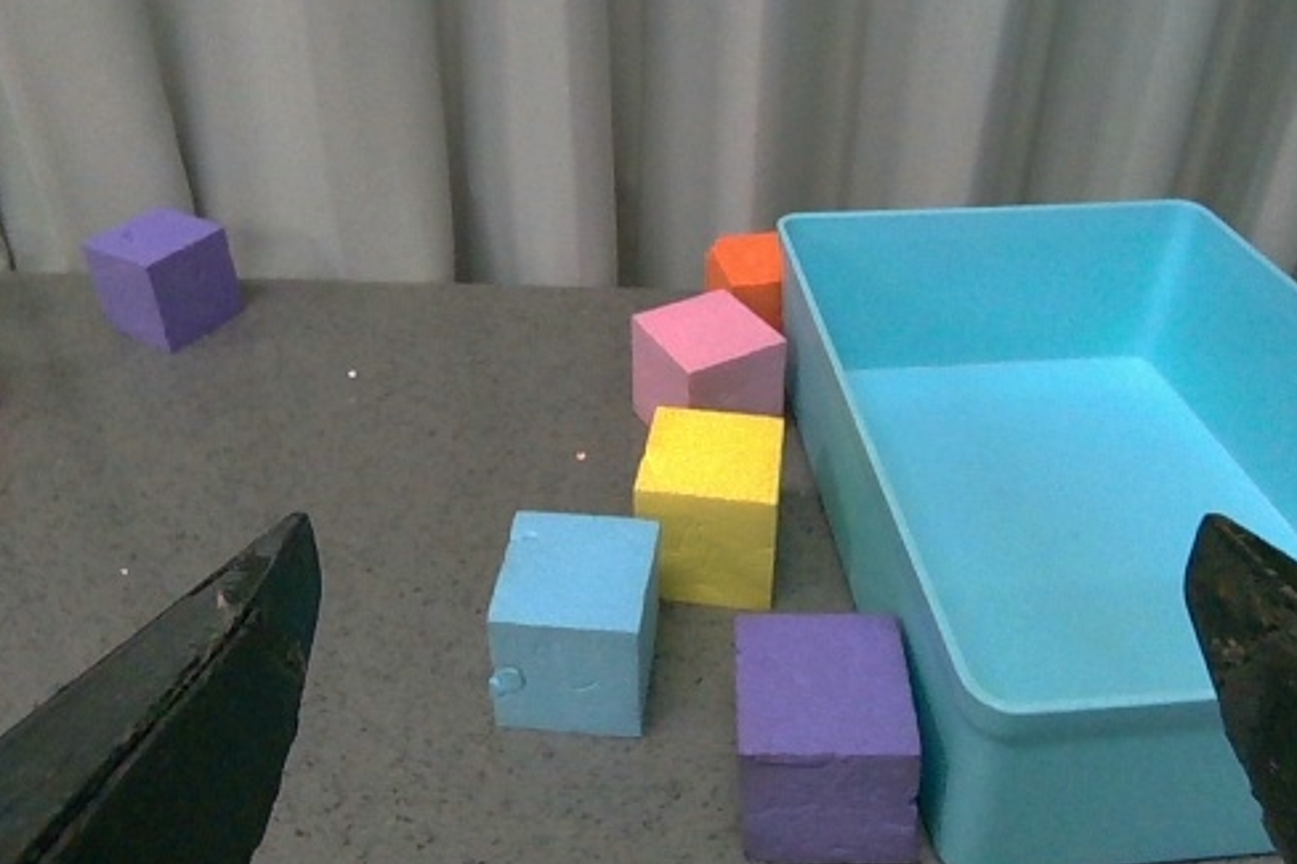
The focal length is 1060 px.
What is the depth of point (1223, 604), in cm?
9.3
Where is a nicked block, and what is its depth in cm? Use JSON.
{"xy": [830, 737], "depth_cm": 33.4}
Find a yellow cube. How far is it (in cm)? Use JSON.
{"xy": [710, 463], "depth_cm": 44.6}
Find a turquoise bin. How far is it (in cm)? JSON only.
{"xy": [1035, 392], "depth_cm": 59.4}
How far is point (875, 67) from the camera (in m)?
0.689
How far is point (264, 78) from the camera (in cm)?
65.8
